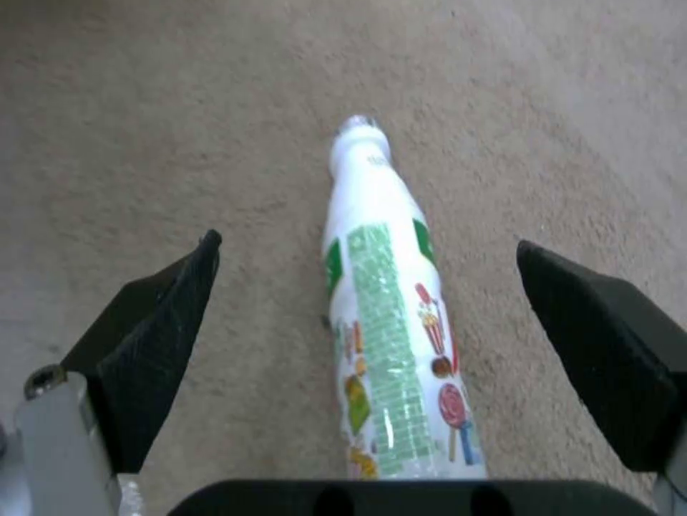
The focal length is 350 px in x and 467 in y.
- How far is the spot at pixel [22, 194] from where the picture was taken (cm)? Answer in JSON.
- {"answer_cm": 15.5}
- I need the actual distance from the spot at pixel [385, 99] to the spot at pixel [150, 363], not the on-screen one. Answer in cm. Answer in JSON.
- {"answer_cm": 18.2}
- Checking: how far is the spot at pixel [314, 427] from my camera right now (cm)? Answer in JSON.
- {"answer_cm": 15.2}
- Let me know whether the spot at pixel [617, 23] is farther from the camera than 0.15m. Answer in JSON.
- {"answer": true}
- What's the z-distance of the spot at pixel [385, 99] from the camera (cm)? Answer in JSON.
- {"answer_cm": 21.9}
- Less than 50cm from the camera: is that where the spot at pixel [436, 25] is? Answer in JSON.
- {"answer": true}
